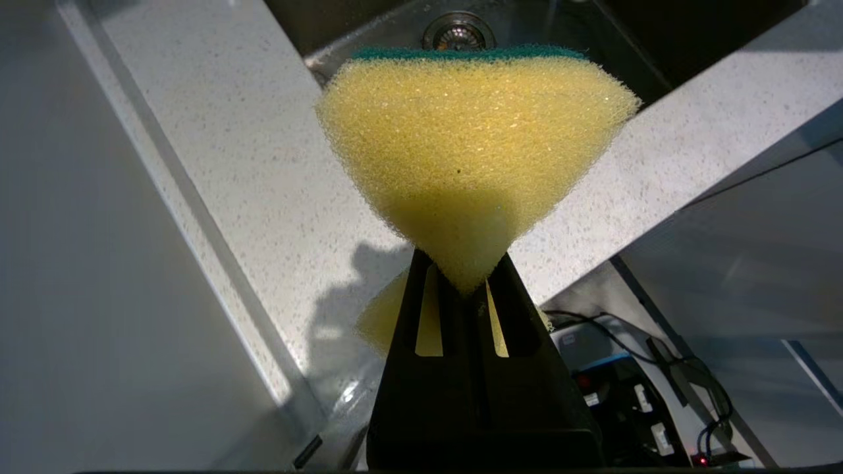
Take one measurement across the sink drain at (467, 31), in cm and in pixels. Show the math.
Actual span ≈ 10.9 cm
Edge pixels: (425, 31), (492, 31)
Span in pixels = 492 - 425 = 67 px
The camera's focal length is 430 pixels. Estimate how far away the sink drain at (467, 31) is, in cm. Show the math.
Distance = focal length * actual span / span in pixels = 430 * 10.9 / 67 = 70.0 cm
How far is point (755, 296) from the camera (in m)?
0.80
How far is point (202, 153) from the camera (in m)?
0.41
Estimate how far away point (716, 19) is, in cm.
56.2
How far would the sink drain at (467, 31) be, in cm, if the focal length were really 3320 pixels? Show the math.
Distance = focal length * actual span / span in pixels = 3320 * 10.9 / 67 = 540.1 cm
